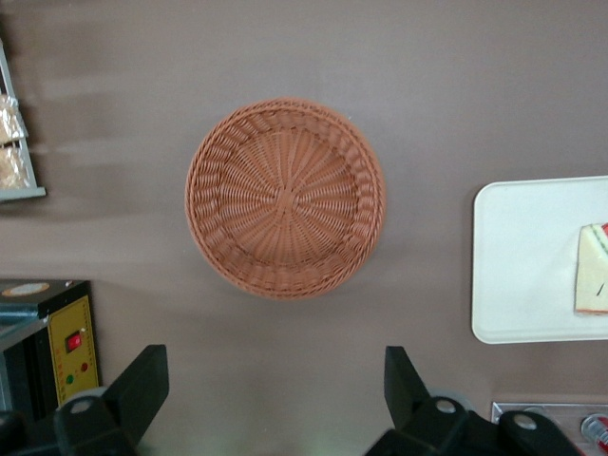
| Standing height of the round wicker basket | 62 millimeters. |
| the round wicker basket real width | 289 millimeters. |
